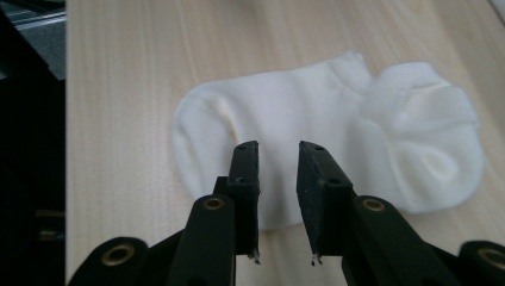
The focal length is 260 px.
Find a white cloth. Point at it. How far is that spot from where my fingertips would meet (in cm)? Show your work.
Where the fingertips would meet: at (272, 158), depth ≈ 11.2 cm
White cloth: at (393, 122), depth ≈ 13.6 cm
Ahead = object depth - fingertip depth = 13.6 - 11.2 = 2.4 cm
Right of the fingertips ≈ 6.6 cm
Down from the fingertips ≈ -1.7 cm
Distance = √(ahead² + right² + down²) = √(2.4² + 6.6² + (-1.7)²) = 7.2 cm
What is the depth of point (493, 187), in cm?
13.2
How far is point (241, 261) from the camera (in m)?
0.13
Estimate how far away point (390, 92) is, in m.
0.14
